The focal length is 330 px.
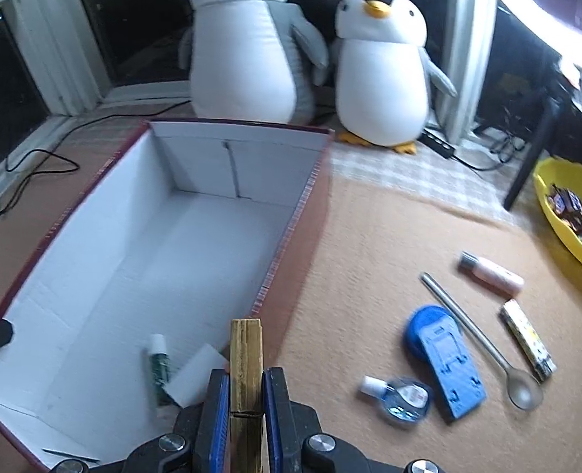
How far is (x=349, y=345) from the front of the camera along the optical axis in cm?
25.5

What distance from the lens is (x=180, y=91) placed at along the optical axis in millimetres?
562

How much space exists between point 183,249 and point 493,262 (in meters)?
0.324

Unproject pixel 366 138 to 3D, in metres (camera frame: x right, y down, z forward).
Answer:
(0.101, -0.131, 0.421)

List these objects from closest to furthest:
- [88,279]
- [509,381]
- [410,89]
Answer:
[509,381] → [88,279] → [410,89]

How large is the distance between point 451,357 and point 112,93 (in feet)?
2.478

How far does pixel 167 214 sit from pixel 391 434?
0.312 m

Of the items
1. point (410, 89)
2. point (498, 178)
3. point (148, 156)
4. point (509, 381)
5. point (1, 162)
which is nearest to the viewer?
point (509, 381)

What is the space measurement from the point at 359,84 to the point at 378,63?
3.8 cm

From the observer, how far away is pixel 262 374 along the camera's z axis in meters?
0.110

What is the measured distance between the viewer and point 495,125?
41.7cm

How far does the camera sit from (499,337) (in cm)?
25.3

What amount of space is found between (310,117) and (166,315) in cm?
32.8

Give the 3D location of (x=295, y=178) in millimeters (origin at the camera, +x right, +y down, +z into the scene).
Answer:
(5, -57, 323)

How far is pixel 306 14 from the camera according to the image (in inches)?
15.27

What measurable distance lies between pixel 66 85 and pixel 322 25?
0.527 meters

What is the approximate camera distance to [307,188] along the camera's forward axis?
0.223 meters

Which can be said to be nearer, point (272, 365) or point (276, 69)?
point (272, 365)

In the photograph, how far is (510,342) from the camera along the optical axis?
24.9 cm

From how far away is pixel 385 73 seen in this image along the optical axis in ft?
1.146

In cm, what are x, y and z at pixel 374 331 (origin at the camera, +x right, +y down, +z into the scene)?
(7.1, 7.6, 26.3)

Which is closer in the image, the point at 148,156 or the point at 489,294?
the point at 489,294
